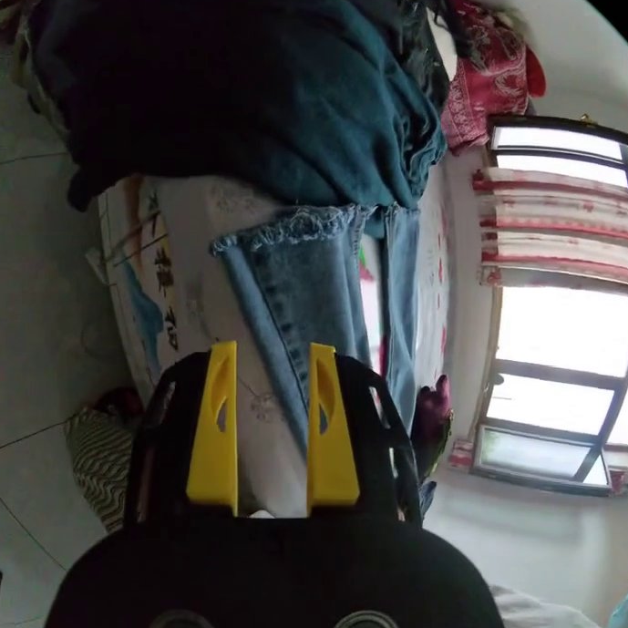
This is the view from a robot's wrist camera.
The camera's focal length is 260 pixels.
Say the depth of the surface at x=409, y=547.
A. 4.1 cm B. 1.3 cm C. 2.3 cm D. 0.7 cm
A. 4.1 cm
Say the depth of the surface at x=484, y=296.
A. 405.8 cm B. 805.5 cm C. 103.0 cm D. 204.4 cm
D. 204.4 cm
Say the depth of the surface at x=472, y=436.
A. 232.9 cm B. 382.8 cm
A. 232.9 cm
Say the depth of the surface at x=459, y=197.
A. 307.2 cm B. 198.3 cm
B. 198.3 cm
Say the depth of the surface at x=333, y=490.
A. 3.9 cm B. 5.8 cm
B. 5.8 cm
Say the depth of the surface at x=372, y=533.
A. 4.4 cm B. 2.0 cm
A. 4.4 cm
